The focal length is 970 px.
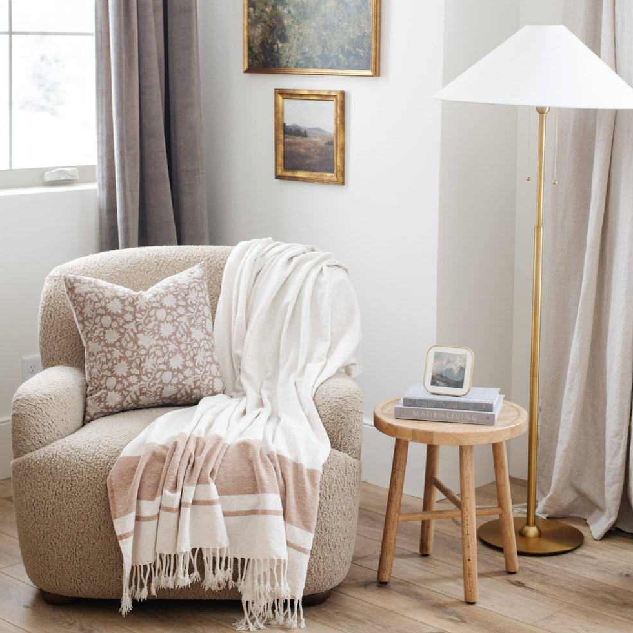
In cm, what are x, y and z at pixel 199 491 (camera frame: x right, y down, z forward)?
(-28, 41, 228)

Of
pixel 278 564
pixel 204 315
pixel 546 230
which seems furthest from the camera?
pixel 546 230

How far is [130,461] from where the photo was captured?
231cm

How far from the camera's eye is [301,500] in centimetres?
232

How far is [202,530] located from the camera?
2280 millimetres

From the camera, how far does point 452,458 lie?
323 centimetres

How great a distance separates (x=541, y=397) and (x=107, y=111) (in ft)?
5.86

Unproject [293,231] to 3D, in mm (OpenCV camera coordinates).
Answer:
(-83, -311, 3547)

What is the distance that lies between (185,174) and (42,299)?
961 mm

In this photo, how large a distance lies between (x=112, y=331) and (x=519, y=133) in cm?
154

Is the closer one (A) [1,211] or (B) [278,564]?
(B) [278,564]

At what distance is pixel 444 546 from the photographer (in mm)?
2827

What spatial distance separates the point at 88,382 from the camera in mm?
2621

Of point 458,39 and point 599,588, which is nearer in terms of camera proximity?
point 599,588

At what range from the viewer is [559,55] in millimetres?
2504

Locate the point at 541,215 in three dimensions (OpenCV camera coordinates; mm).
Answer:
(618, -279, 2666)

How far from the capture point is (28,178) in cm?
346

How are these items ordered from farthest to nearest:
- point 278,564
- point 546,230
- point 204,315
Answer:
point 546,230 → point 204,315 → point 278,564

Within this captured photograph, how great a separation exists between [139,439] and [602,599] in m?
1.24

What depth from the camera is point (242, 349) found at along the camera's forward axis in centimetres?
278

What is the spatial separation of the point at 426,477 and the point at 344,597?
425 mm

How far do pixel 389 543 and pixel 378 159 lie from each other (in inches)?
51.4

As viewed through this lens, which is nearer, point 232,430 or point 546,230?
point 232,430
